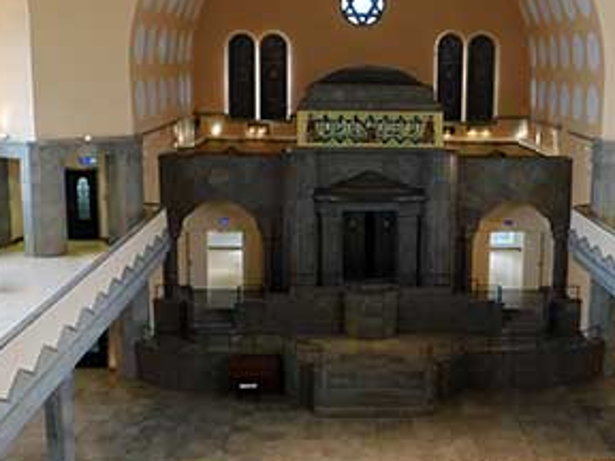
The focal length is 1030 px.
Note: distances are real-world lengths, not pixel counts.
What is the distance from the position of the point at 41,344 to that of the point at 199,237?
609 inches

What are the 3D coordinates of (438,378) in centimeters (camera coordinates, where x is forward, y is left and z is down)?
(2307, -295, 334)

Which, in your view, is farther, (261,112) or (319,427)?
(261,112)

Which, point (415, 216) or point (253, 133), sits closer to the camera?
point (415, 216)

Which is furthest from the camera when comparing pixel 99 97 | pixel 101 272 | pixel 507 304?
pixel 507 304

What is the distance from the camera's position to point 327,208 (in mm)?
25639

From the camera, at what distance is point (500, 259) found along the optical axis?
108ft

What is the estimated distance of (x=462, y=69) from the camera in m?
31.6

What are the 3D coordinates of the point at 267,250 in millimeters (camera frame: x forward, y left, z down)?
(26996, 1007, 526)

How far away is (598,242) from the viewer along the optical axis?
2234 cm

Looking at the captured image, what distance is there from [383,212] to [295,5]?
821 cm

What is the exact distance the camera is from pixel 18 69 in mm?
22102

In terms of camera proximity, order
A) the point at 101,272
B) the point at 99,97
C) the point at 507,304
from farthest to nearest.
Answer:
the point at 507,304, the point at 99,97, the point at 101,272

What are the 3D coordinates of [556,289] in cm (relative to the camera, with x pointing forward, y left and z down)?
(2625, -641, 151)

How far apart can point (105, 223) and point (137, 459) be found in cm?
744

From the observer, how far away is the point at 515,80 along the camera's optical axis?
31.6m

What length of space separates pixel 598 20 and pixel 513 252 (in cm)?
1235

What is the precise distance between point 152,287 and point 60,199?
4576 mm

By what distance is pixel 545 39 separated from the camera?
93.7 feet

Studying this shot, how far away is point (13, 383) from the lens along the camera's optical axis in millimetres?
13813

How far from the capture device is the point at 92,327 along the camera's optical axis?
17.9 m

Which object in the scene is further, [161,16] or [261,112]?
[261,112]

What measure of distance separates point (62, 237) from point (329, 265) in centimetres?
675
